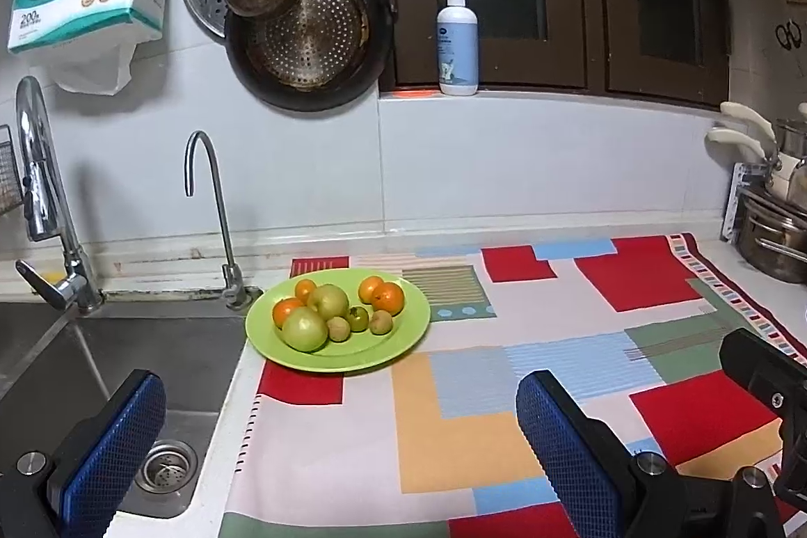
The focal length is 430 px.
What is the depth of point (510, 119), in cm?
58.1
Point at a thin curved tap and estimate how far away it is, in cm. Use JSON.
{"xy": [235, 295], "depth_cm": 56.9}
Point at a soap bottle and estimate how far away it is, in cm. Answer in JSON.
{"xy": [456, 19], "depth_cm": 52.7}
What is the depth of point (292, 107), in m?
0.57
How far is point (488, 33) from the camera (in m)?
0.60
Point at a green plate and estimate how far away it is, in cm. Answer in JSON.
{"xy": [363, 351], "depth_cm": 45.3}
